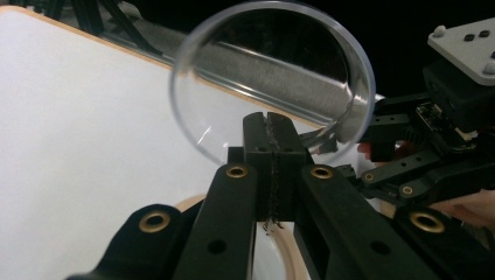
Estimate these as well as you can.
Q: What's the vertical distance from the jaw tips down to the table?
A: 5.0 in.
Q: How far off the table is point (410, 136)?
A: 3.9 in.
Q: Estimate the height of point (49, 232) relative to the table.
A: 0.0 in.
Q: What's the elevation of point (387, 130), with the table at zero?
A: 3.6 in.
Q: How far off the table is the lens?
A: 8.6 in.
